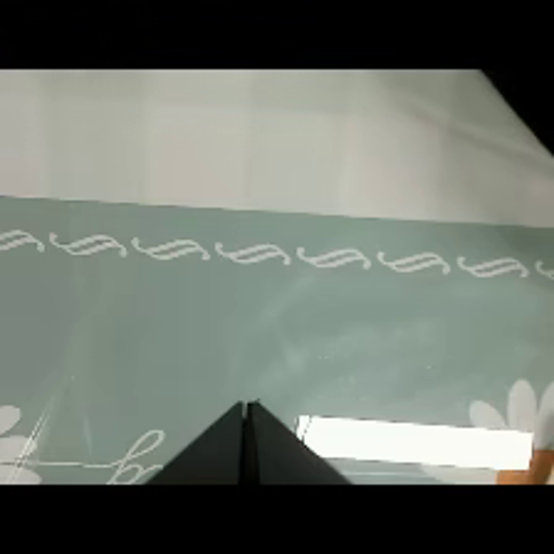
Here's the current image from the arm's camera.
The camera is separated from the spot at 508,176 by 254 mm.
The camera is separated from the spot at 530,231 by 266 mm.
The camera is separated from the spot at 431,426 by 311 mm.
The camera is separated from the spot at 115,466 by 318 mm.
The camera is separated from the spot at 349,302 by 279 mm.
The camera is separated from the spot at 382,354 by 292 mm.
